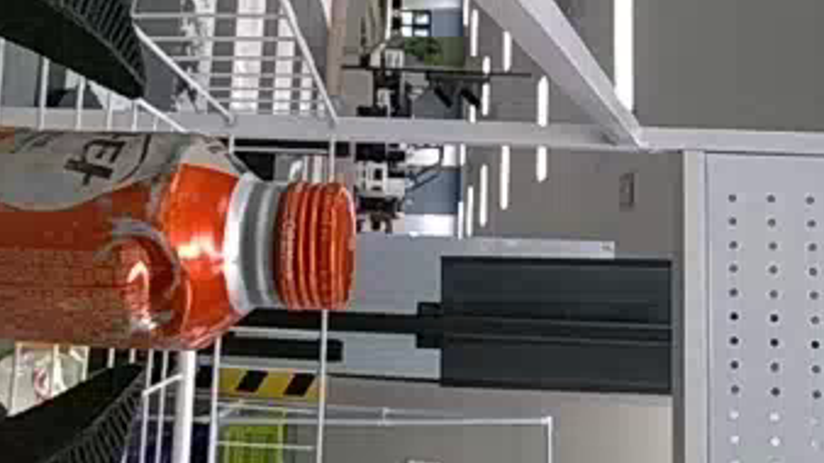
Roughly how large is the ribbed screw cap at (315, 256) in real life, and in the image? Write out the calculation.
True size: about 3.5 cm
Edges: (315, 183), (315, 308)
Size in the image = 308 - 183 = 125 px
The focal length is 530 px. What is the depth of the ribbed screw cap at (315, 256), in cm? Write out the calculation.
Depth = focal length * true size / size in the image = 530 * 3.5 / 125 = 14.8 cm
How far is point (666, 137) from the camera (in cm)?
36.0
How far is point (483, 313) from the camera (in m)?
1.32
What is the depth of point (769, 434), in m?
0.34
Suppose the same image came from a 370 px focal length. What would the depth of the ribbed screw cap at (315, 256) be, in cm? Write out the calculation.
Depth = focal length * true size / size in the image = 370 * 3.5 / 125 = 10.4 cm
